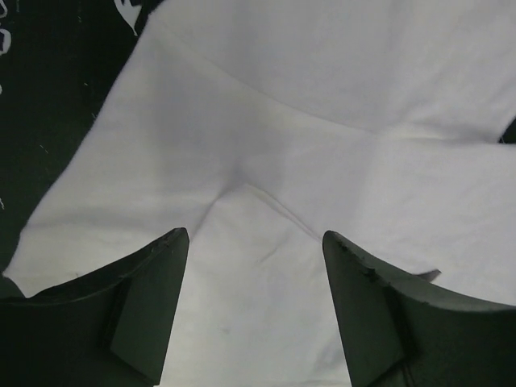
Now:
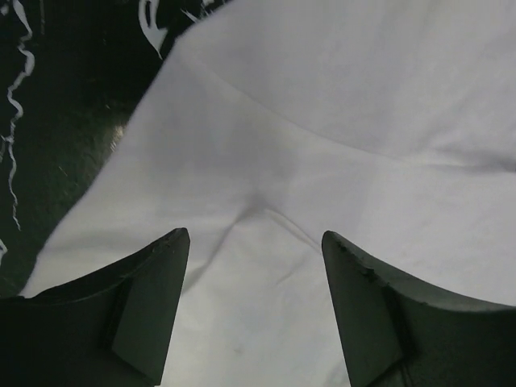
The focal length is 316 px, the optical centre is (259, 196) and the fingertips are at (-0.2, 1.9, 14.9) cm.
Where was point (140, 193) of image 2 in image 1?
[120, 170]
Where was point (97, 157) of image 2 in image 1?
[76, 134]
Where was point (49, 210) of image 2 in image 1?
[31, 187]
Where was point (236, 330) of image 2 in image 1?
[222, 308]
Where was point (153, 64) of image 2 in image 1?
[128, 40]
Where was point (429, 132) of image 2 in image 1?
[407, 106]
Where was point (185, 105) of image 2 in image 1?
[162, 81]
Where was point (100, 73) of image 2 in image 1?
[77, 50]
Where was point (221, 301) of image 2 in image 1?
[206, 278]
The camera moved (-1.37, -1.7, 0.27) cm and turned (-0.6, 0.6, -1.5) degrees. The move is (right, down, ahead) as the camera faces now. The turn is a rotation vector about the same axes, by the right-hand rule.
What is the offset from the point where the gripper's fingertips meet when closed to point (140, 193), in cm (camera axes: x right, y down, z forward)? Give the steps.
Same point in image 1: (120, 170)
Lens distortion: small
Without the rotation = (120, 170) rotated by (0.6, -0.6, 1.5) degrees = (117, 163)
Shift in y = 163 - 193 = -30 px
Pixels from centre = 163 - 196 = -33 px
Depth = (focal length * move down - pixels from centre * move ahead) / shift = (316 * (-1.7) - (-33) * 0.27) / (-30) = (-537.2 - (-8.91)) / (-30) = -528.29 / (-30) = 17.6 cm
Right of the camera = (x - centre x) * depth / focal length = (140 - 259) * 17.6 / 316 = -6.6 cm
Down from the camera = (y - centre y) * depth / focal length = (193 - 196) * 17.6 / 316 = -0.2 cm
Offset = (right, down, depth) - fingertips = (-6.6, -0.2, 17.6) - (-0.2, 1.9, 14.9) = (-6.4, -2.1, 2.7) cm
Between the fingers? no
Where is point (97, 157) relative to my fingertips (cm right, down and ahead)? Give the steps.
Same point in image 1: (76, 134)
Lens distortion: small
Without the rotation = (76, 134) rotated by (0.6, -0.6, 1.5) degrees = (73, 125)
Shift in y = 125 - 157 = -32 px
Pixels from centre = 125 - 196 = -71 px
Depth = (focal length * move down - pixels from centre * move ahead) / shift = (316 * (-1.7) - (-71) * 0.27) / (-32) = (-537.2 - (-19.17)) / (-32) = -518.03 / (-32) = 16.2 cm
Right of the camera = (x - centre x) * depth / focal length = (97 - 259) * 16.2 / 316 = -8.3 cm
Down from the camera = (y - centre y) * depth / focal length = (157 - 196) * 16.2 / 316 = -2.0 cm
Offset = (right, down, depth) - fingertips = (-8.3, -2.0, 16.2) - (-0.2, 1.9, 14.9) = (-8.1, -3.9, 1.3) cm
Between the fingers? no
